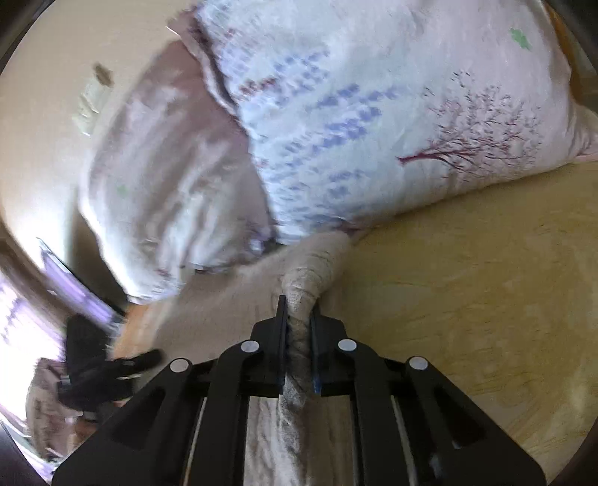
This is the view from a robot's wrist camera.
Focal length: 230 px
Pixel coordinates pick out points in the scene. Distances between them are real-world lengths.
[INFO] Euclidean the point at (187, 82)–the point at (109, 233): 29 centimeters
[INFO] Euclidean the point at (493, 294)–the point at (221, 176): 30 centimeters
[INFO] Euclidean the point at (424, 148)–the point at (477, 162): 5 centimeters
[INFO] camera range to the point at (477, 162): 13 centimeters
[INFO] more distant: the point at (221, 176) or the point at (493, 294): The point at (221, 176)
[INFO] camera depth of the point at (187, 82): 21 centimeters
[INFO] sensor-to-point at (424, 148) distance: 14 centimeters
[INFO] camera-to-point at (109, 233) distance: 32 centimeters
